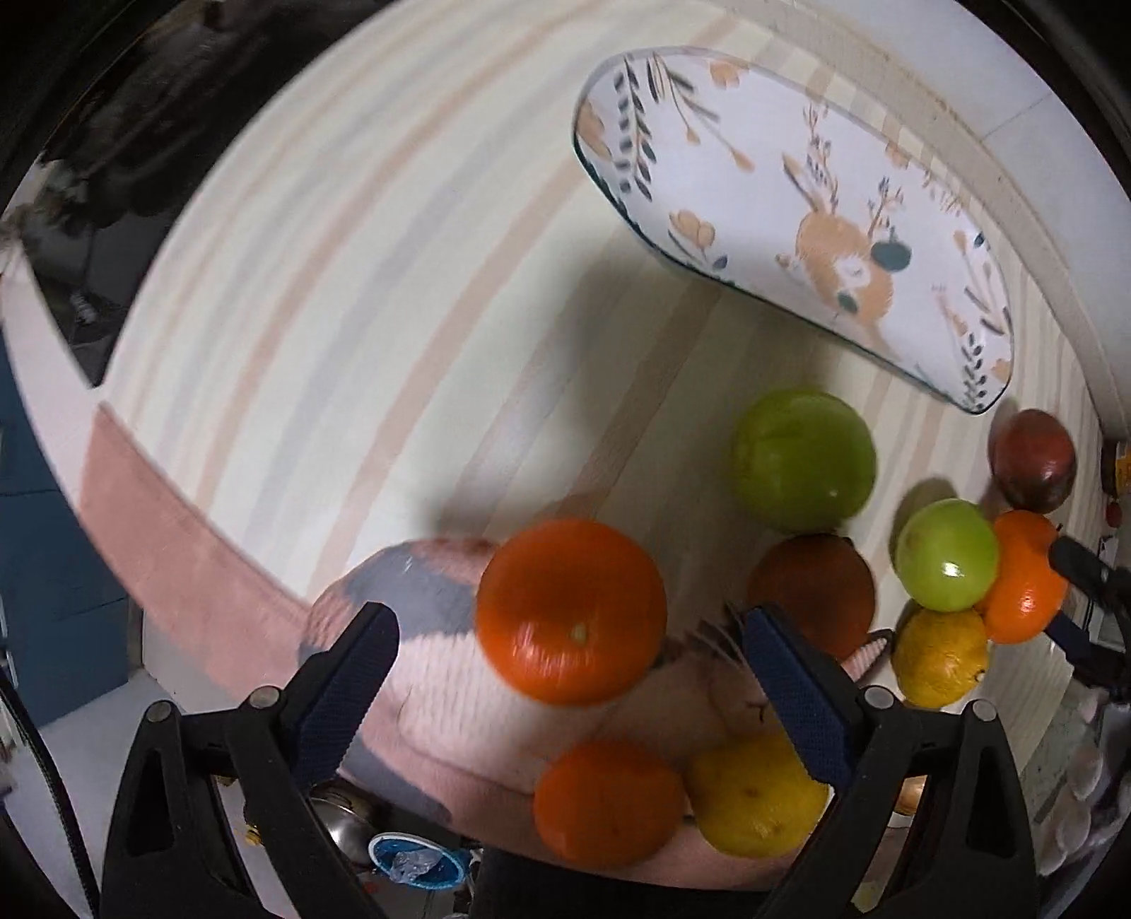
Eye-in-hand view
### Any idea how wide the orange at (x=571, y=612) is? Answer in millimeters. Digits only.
60

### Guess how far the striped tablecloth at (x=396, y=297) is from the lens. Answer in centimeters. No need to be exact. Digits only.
15

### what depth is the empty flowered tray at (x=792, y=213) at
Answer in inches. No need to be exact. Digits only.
6

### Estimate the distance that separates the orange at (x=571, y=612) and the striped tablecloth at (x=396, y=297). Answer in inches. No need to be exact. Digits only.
5

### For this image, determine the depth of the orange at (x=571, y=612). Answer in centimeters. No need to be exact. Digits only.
12

